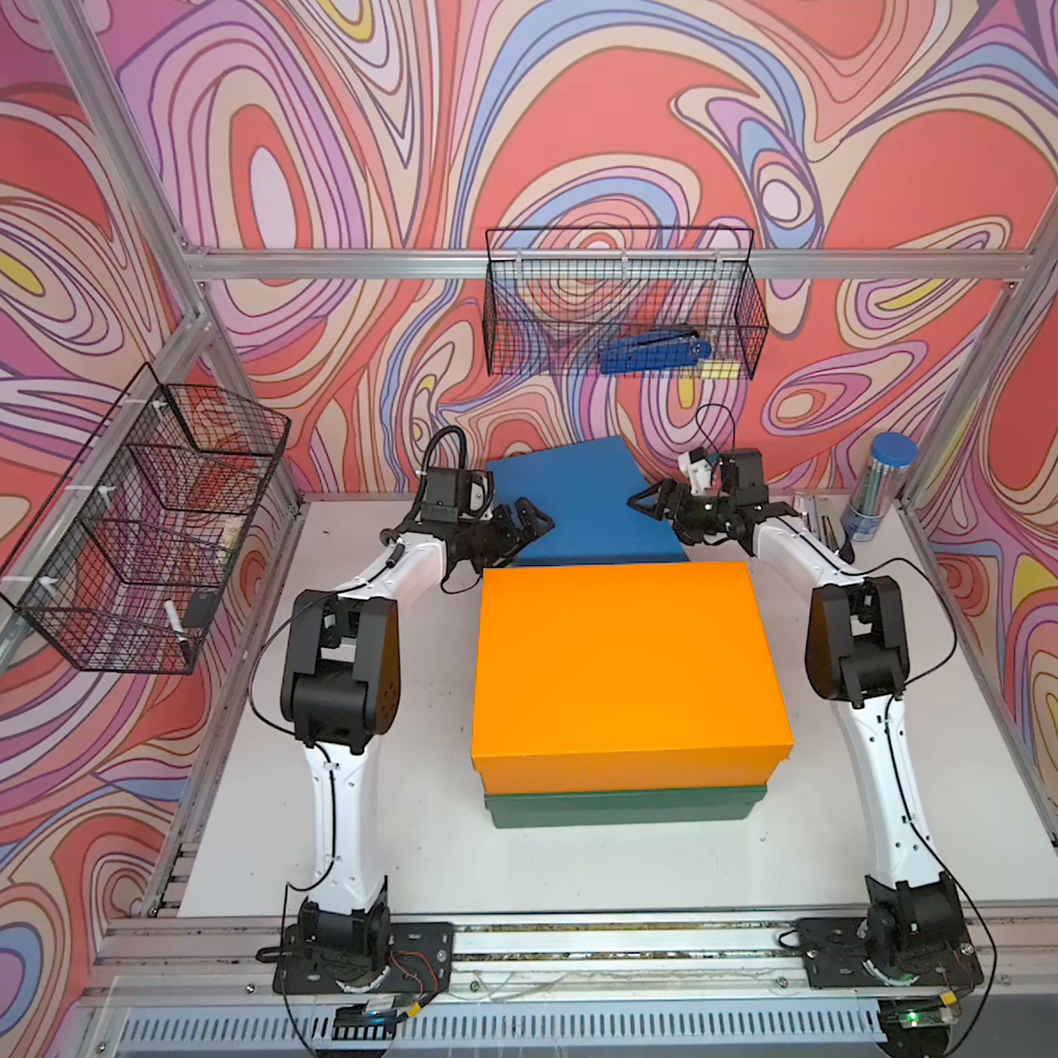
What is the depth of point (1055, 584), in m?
0.884
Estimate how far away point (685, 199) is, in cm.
87.8
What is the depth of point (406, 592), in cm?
67.1
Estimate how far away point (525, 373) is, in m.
1.077
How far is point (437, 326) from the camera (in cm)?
100.8
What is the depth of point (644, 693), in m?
0.709
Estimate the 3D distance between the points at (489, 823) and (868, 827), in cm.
44.9
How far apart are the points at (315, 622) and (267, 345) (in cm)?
63.9
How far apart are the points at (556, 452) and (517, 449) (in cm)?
7.4
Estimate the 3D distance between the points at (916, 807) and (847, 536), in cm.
55.9
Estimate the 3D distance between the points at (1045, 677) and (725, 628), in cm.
51.6
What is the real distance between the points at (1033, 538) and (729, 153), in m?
0.681
